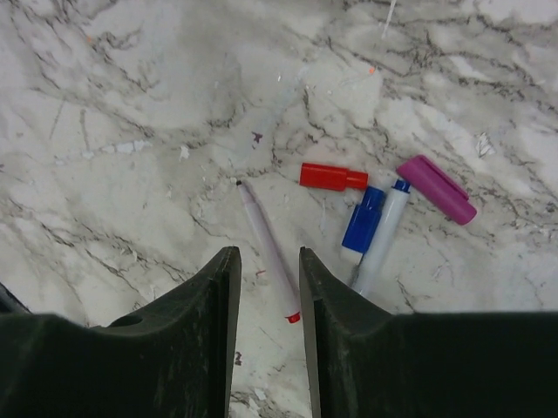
Would moving the small red pen cap at 318,176 rightward in the camera view bring it horizontally closer to the magenta cap at 425,176? Yes.
If you listed the objects in the order a Hebrew reader scans a line, which comes first, the magenta cap at 425,176 or the small red pen cap at 318,176? The magenta cap.
